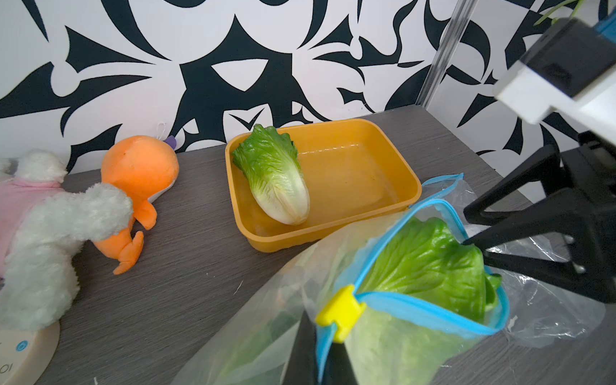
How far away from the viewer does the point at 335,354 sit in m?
0.071

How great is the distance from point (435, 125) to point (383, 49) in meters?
0.273

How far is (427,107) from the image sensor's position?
81.3 centimetres

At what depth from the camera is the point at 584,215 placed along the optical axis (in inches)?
5.09

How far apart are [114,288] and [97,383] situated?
0.110 m

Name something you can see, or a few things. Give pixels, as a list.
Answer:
- slider [342,309]

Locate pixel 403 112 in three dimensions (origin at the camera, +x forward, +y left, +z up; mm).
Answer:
(755, -306, 241)

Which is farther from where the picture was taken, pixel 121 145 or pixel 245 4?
pixel 245 4

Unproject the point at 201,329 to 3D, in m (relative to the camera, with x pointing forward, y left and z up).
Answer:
(0.349, 0.150, -0.180)

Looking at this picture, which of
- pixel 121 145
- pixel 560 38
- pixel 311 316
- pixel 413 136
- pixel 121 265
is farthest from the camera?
pixel 413 136

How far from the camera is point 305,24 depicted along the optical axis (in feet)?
1.639

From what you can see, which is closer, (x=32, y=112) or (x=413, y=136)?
(x=32, y=112)

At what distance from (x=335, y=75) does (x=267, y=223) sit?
15.86 inches

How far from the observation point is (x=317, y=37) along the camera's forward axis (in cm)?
52.9

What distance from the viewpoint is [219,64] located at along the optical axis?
48.0 centimetres

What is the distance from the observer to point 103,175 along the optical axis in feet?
1.282

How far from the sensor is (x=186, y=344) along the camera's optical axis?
0.336 meters

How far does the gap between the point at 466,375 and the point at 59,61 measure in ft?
2.459
